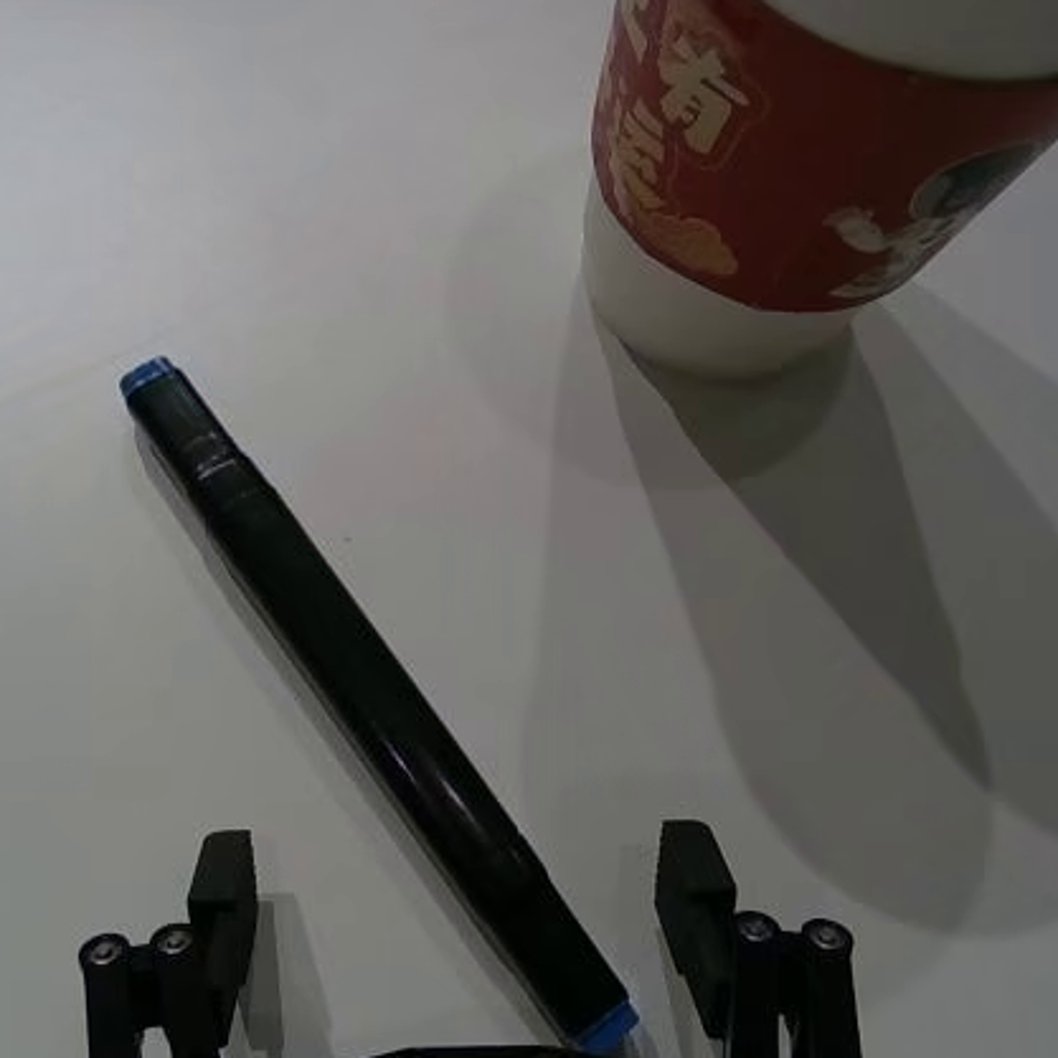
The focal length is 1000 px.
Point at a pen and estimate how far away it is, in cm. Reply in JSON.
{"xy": [369, 688], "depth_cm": 19.4}
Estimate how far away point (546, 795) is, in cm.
21.3
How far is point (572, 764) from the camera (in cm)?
21.5
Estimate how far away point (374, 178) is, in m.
0.26
